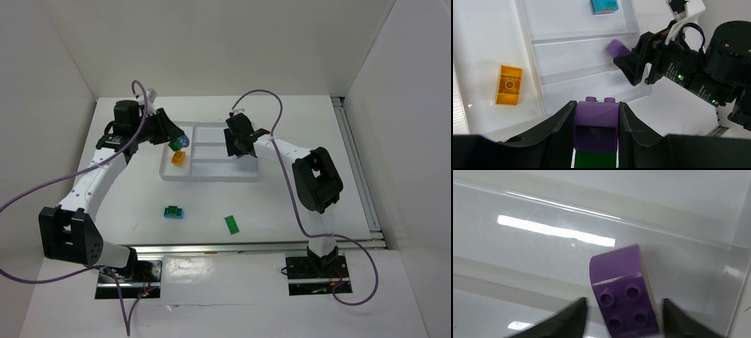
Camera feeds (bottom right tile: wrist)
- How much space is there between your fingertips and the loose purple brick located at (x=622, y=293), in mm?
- 19 millimetres
